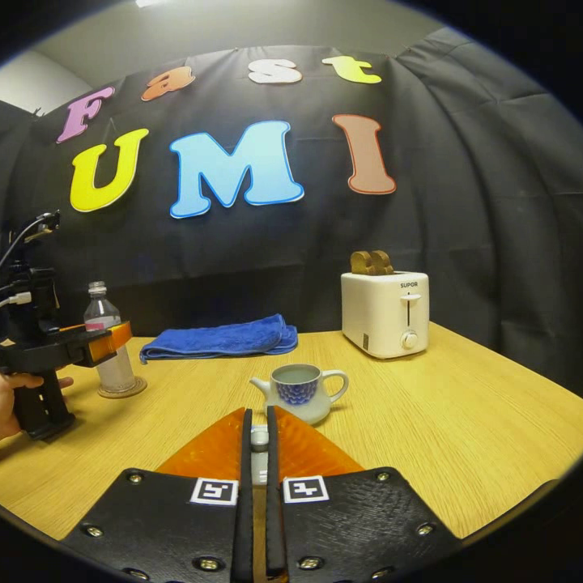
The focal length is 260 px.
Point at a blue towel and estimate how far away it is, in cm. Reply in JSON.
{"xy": [221, 339], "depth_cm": 56.9}
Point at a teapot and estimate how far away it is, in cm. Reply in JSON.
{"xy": [302, 391], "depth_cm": 26.4}
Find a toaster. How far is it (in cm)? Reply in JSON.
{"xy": [385, 312], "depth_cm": 40.5}
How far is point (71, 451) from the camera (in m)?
0.198
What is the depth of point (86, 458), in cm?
19.2
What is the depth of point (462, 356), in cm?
35.8
